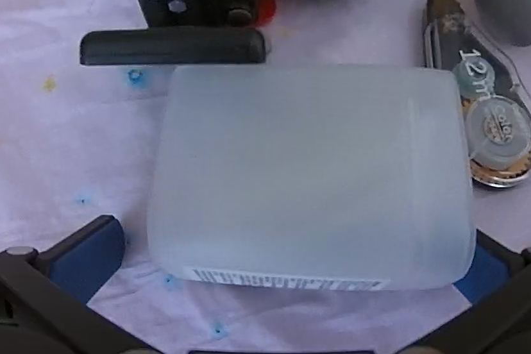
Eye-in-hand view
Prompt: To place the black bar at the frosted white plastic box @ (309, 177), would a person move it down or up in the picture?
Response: down

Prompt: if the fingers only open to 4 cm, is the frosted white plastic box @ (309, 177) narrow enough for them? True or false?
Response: false

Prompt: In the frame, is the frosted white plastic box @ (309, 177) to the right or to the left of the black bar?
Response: right

